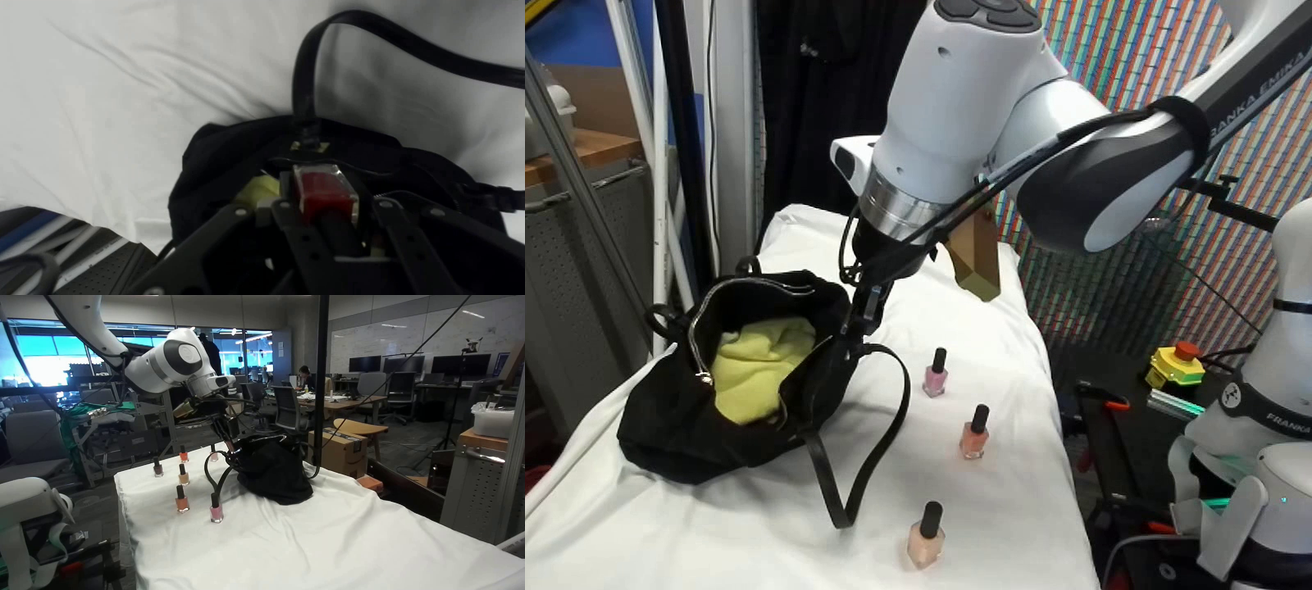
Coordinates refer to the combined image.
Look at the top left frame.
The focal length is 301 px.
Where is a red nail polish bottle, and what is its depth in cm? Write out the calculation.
Pixel: (325, 190)
Endpoints: (299, 196), (355, 192)
Apparent size = sqrt((355 - 299)**2 + (196 - 192)**2) = 56 px
True size ~ 2.6 cm
Distance = focal length * true size / apparent size = 301 * 2.6 / 56 = 14.0 cm
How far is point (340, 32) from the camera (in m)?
0.267
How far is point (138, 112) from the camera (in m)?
0.369
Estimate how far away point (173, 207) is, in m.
0.227
